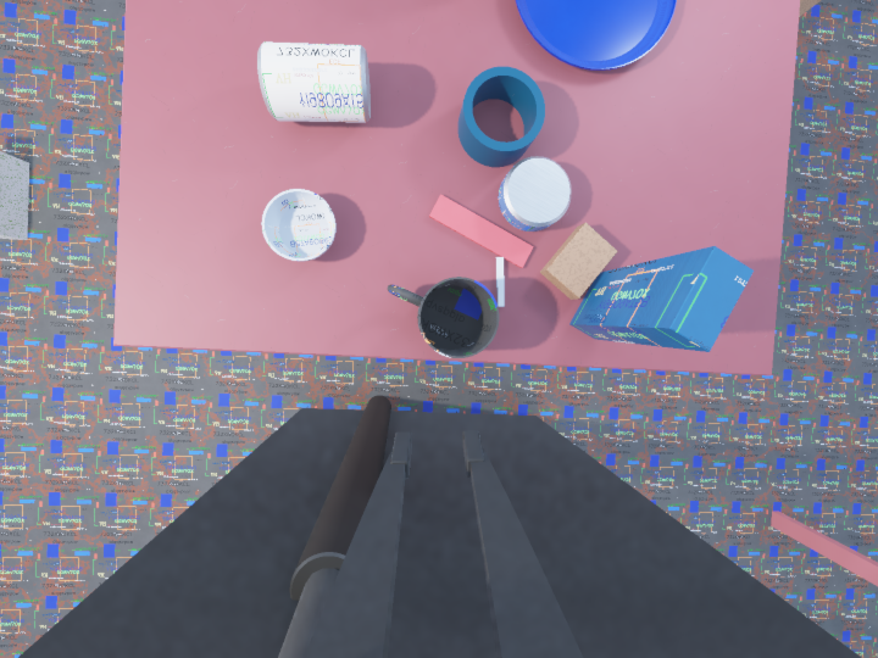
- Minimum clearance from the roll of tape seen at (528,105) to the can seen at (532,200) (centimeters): 0.8
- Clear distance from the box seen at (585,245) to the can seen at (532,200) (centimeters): 2.8
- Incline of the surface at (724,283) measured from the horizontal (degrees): 0
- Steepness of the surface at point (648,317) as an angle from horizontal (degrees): 90
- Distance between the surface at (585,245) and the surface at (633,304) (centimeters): 12.3
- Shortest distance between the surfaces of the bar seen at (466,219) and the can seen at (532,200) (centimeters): 1.0
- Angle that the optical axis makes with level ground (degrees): 85
